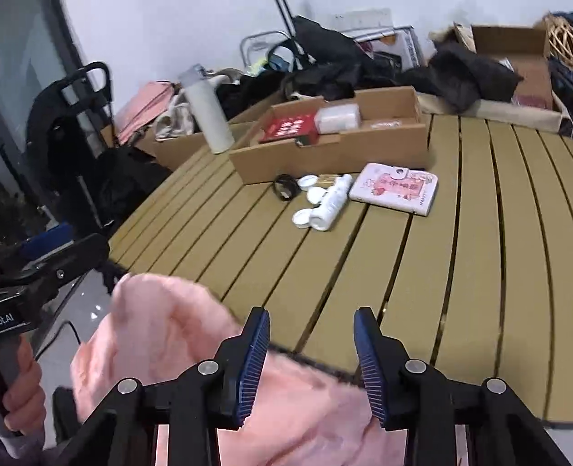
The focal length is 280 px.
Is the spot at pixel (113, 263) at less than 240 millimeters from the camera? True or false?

False

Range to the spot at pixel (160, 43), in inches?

Roughly 49.7 inches

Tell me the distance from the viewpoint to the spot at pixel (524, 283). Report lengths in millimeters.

Roughly 194 millimeters

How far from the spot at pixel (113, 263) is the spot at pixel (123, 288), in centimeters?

Roughly 25.0 centimeters

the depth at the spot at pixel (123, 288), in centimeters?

Roughly 26.8 centimeters

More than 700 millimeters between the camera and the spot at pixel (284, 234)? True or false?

False

